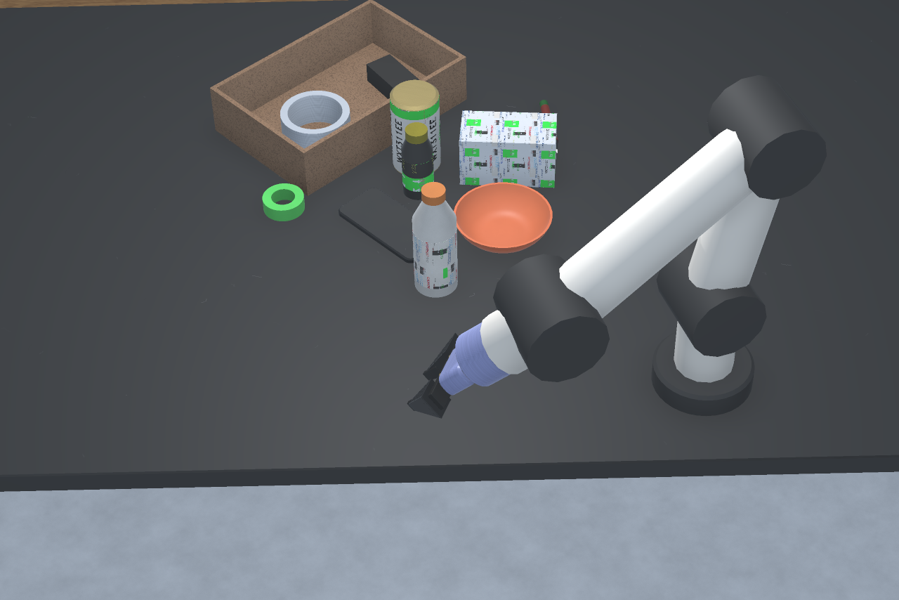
Are the camera and the bowl at (x=503, y=217) separated by more than 20 feet? No
Are the camera and the bottle at (x=435, y=243) separated by more than 20 feet? No
Are the camera and the can at (x=412, y=109) separated by more than 6 feet? Yes
Are the camera and point (x=794, y=439) separated by more than 3 feet? Yes
Are the camera and point (x=520, y=331) separated by more than 3 feet? Yes
Are the camera and point (x=171, y=594) separated by more than 4 feet? Yes
